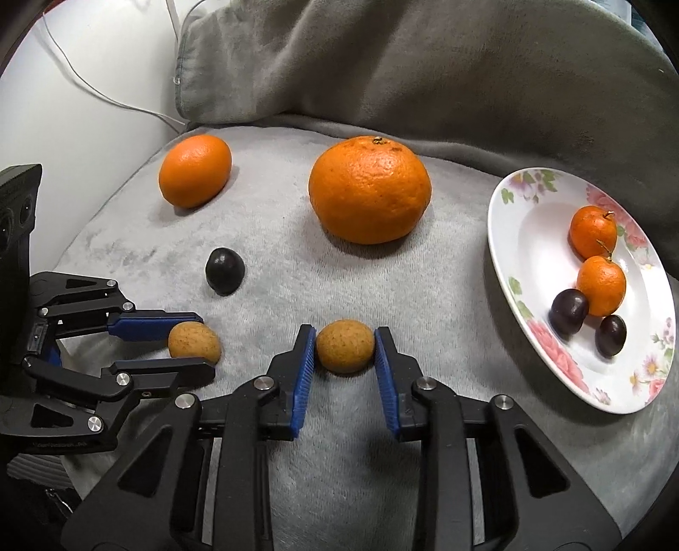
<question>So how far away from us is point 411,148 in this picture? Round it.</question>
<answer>The estimated depth of point 411,148 from the camera is 22 cm.</answer>
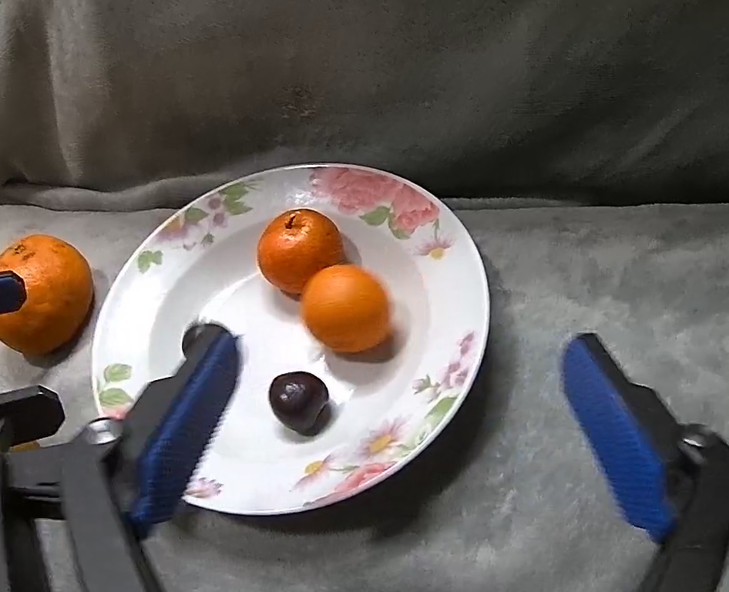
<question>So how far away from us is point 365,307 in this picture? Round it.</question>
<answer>The estimated depth of point 365,307 from the camera is 18 cm.</answer>
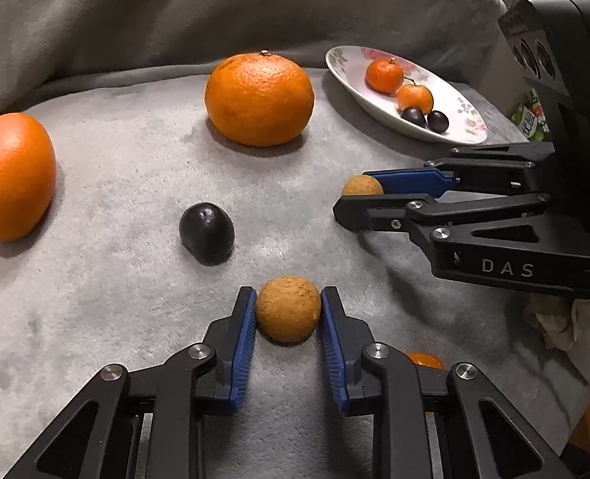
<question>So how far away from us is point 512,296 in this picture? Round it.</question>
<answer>The estimated depth of point 512,296 from the camera is 15 cm.</answer>
